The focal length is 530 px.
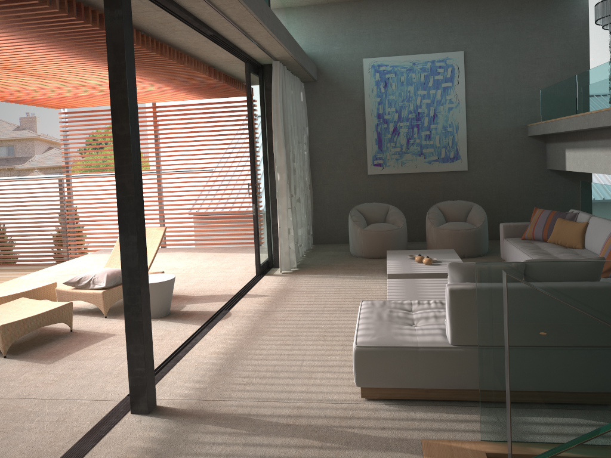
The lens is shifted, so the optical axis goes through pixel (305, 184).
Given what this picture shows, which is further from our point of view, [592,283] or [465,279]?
[465,279]

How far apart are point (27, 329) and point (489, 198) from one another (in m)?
7.27

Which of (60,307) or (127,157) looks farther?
(60,307)

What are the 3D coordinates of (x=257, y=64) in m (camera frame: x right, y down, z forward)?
(-0.66, -1.67, 7.30)

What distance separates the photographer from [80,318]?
5.66m

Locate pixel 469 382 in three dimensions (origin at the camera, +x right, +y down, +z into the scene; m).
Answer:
(1.01, 1.22, 3.25)

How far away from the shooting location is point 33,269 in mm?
10223

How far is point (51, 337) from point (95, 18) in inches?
118

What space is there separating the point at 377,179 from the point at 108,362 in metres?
6.06

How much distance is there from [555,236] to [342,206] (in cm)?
398

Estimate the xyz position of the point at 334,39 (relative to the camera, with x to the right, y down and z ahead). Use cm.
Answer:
(52, -259, 938)

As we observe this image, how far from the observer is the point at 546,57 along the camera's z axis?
8871 mm

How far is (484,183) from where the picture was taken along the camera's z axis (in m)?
9.14

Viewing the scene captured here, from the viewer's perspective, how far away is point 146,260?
3.41 m

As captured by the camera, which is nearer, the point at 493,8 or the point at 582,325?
the point at 582,325

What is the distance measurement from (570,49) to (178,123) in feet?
23.0

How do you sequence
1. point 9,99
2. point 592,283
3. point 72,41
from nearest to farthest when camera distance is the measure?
1. point 592,283
2. point 72,41
3. point 9,99

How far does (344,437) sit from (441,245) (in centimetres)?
521

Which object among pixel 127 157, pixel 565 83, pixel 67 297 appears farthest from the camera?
pixel 565 83

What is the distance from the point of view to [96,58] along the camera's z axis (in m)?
5.65

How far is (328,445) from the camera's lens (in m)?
2.90

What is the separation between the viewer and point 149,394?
3.38 metres

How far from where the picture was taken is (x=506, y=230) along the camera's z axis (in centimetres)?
698
